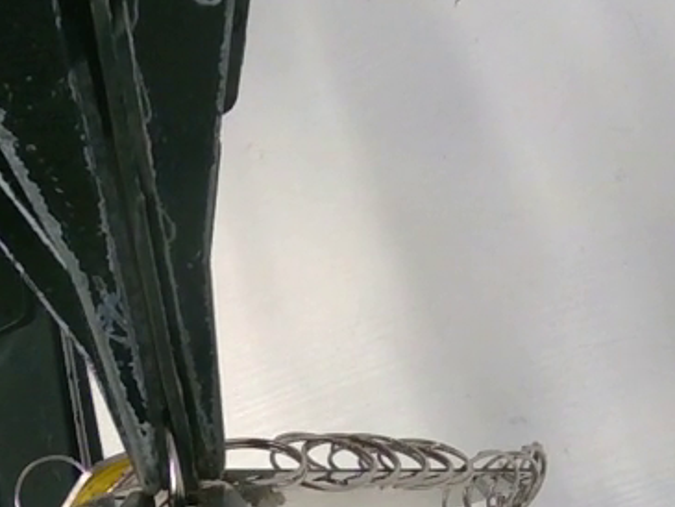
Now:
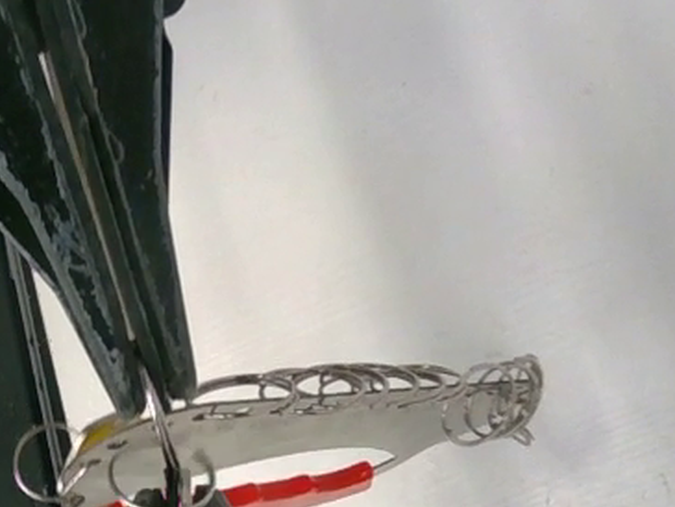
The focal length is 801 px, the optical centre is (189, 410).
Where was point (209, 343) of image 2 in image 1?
[245, 392]
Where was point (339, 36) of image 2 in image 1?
[383, 107]
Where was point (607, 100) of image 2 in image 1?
[636, 187]
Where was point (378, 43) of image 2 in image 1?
[420, 117]
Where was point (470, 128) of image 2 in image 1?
[505, 204]
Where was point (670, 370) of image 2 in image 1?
out of view
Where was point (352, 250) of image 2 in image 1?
[387, 312]
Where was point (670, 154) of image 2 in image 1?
out of view
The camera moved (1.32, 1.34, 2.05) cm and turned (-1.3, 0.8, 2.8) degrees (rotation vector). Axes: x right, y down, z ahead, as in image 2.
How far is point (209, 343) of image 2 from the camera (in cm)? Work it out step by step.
Same point in image 1: (245, 392)
Lens distortion: small
Without the rotation = (245, 392) rotated by (1.3, -0.8, -2.8) degrees = (232, 371)
Shift in y = 371 − 343 = 28 px
Pixels from centre = 371 − 410 = -39 px
Depth = (focal length × move down − pixels from centre × move ahead) / shift = (801 × 1.34 − (-39) × 2.05) / 28 = (1073.34 − (-79.95)) / 28 = 1153.29 / 28 = 41.2 cm
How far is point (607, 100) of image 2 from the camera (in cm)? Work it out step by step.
Same point in image 1: (636, 187)
Lens distortion: small
Without the rotation = (636, 187) rotated by (1.3, -0.8, -2.8) degrees = (613, 148)
Shift in y = 148 − 100 = 48 px
Pixels from centre = 148 − 410 = -262 px
Depth = (focal length × move down − pixels from centre × move ahead) / shift = (801 × 1.34 − (-262) × 2.05) / 48 = (1073.34 − (-537.1)) / 48 = 1610.44 / 48 = 33.6 cm
